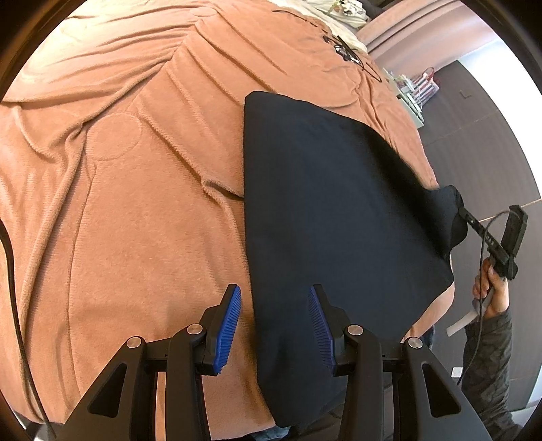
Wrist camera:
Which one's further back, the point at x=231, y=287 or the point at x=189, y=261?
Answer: the point at x=189, y=261
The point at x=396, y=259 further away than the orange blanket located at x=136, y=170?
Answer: yes
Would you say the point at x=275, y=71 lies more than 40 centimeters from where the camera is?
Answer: no
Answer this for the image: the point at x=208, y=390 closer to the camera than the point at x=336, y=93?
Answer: yes
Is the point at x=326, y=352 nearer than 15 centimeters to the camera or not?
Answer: yes
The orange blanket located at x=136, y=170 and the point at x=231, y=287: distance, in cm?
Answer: roughly 10.9 centimeters
